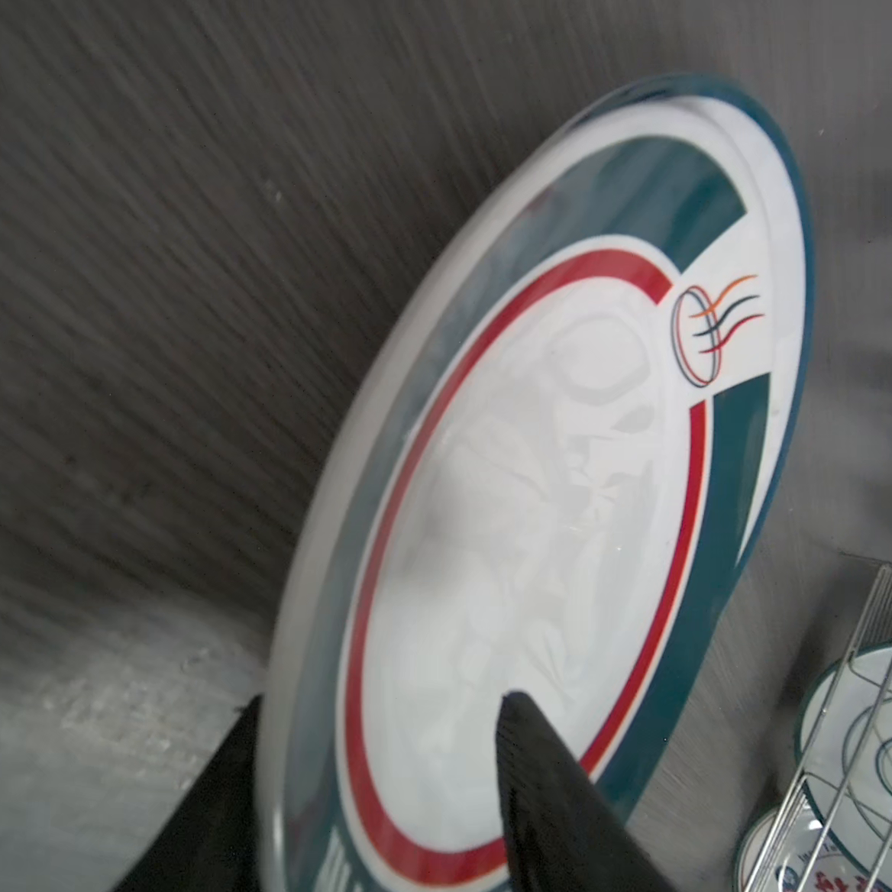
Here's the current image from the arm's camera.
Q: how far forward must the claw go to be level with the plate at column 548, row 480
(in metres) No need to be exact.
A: About 0.06 m.
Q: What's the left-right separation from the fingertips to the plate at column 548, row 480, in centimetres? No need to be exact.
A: Right by 4 cm.
